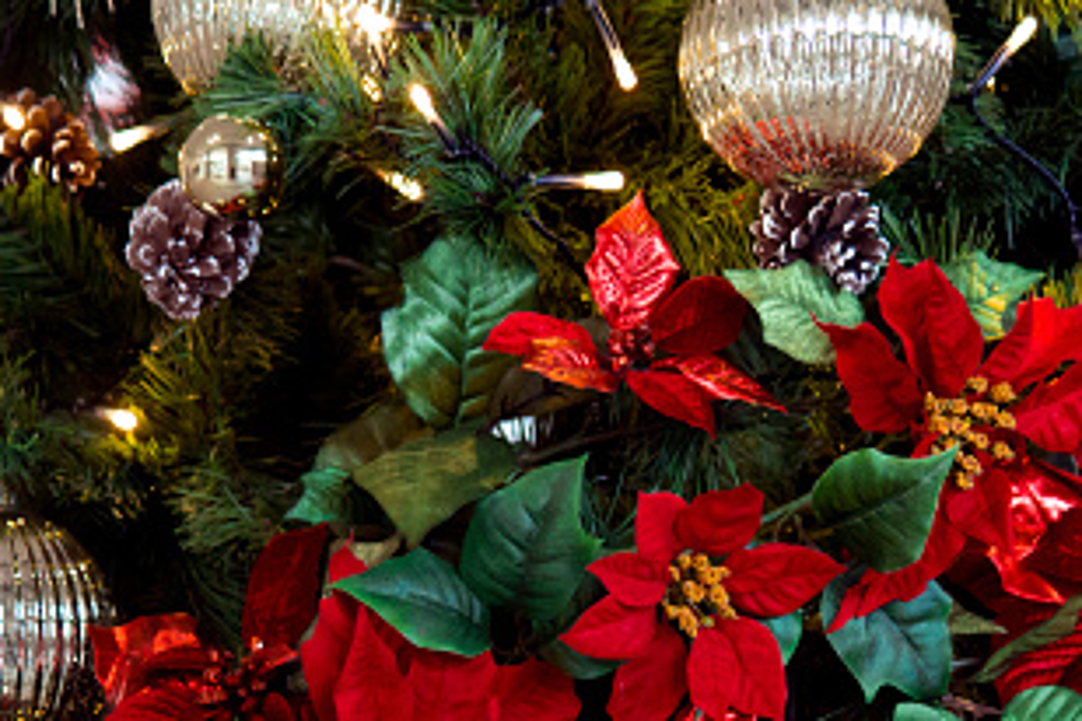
Input: Need depth of the poinsettia petal seen at (x=933, y=327) from the camera. Give it in meters. A rough figure will do.
Output: 0.66 m
